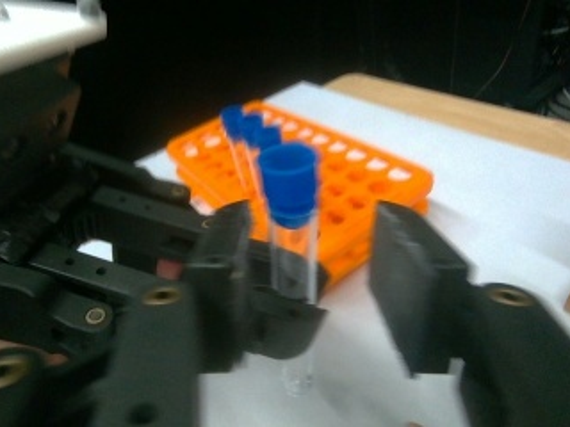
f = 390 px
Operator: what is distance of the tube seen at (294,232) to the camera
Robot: Looks like 10.7 centimeters.
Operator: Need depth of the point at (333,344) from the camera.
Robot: Depth: 24.3 centimeters.
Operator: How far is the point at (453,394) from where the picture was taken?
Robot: Maybe 20.6 centimeters.
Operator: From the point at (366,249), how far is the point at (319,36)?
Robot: My estimate is 132.9 centimeters.
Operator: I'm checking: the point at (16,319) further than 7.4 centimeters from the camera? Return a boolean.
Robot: True
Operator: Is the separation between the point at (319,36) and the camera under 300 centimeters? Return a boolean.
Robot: True
